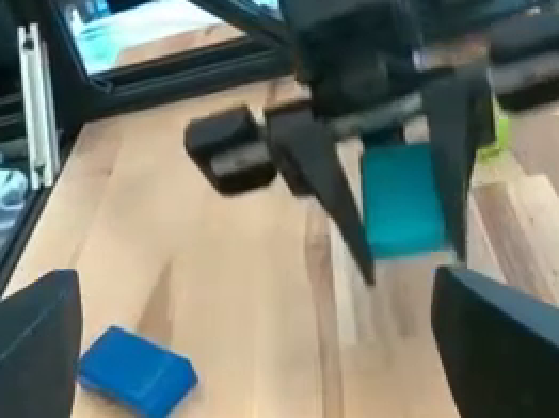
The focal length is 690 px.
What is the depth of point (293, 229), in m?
0.44
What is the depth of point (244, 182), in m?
0.37
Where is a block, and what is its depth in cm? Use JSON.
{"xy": [410, 201], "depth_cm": 30.6}
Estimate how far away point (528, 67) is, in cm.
30.6
